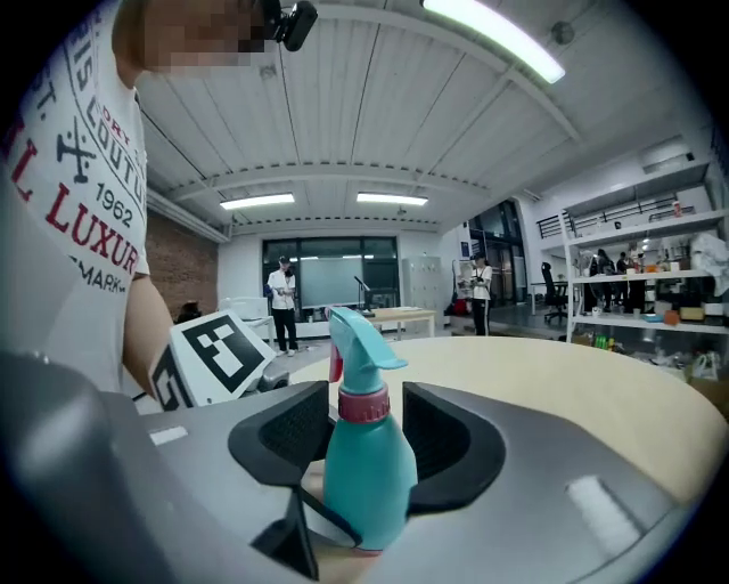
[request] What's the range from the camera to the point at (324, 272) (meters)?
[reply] 4.31 metres.
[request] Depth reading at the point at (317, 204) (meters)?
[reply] 3.25 metres.
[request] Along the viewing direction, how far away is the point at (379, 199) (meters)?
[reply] 2.55 metres.
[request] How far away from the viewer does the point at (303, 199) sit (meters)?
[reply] 2.97 metres.
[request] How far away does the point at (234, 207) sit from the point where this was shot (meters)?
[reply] 2.19 metres.
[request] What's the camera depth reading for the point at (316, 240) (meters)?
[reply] 4.25 metres.
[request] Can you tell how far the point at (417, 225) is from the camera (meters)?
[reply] 4.37 metres.
